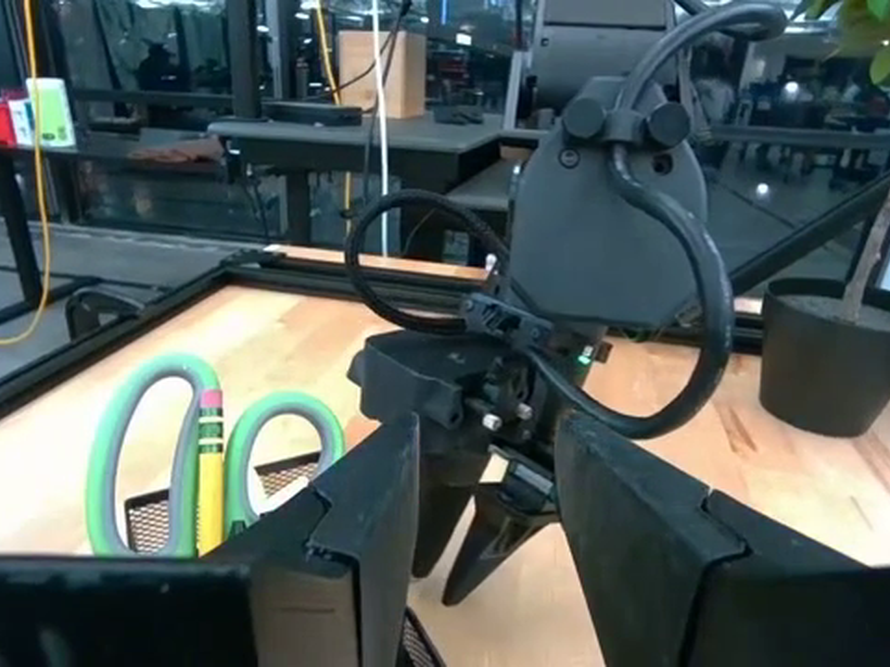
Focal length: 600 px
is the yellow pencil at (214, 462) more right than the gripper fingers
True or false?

false

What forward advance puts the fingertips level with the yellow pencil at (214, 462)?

6.3 cm.

